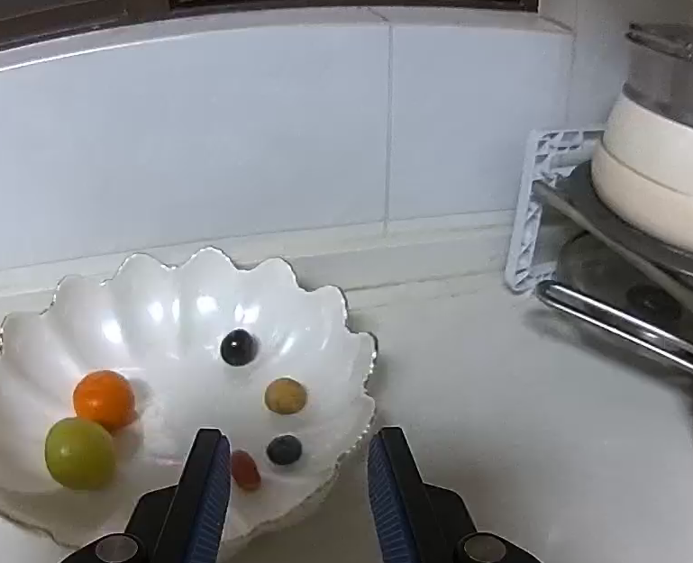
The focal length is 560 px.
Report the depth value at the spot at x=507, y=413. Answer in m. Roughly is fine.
about 0.40 meters
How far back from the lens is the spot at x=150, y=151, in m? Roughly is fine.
about 0.43 meters
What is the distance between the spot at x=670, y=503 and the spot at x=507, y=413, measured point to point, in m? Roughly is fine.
about 0.15 meters
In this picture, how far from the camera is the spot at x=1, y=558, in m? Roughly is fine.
about 0.27 meters
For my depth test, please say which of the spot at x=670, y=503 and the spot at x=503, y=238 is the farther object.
the spot at x=503, y=238
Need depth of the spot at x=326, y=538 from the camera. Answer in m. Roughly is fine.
about 0.31 meters
